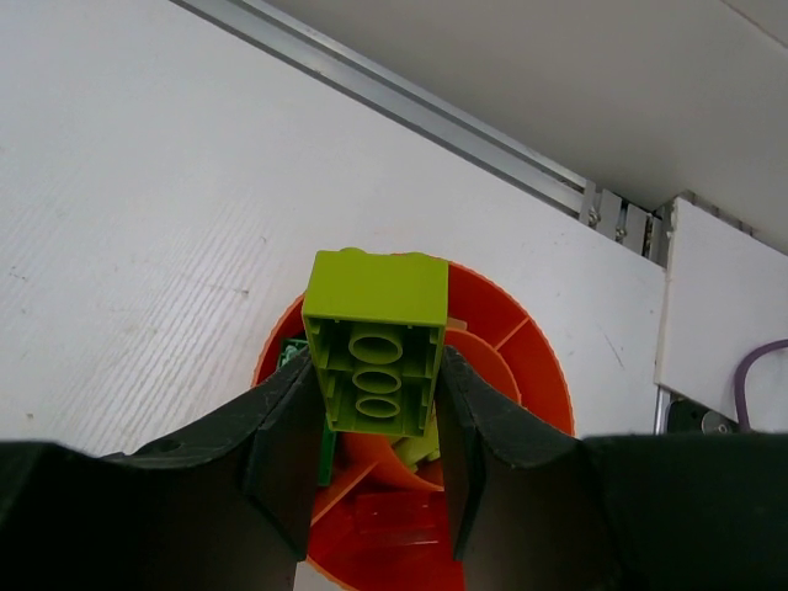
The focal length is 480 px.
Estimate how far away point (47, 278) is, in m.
0.261
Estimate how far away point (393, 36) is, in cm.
40.5
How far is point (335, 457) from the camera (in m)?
0.212
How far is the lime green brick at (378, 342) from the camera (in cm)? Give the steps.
True size ≈ 3.1 cm
Opposite edges: (307, 337), (441, 347)
Apparent size = √((441 − 307)² + (347 − 337)²) = 134 px
Depth = focal length × true size / apparent size = 480 × 3.1 / 134 = 11.1 cm
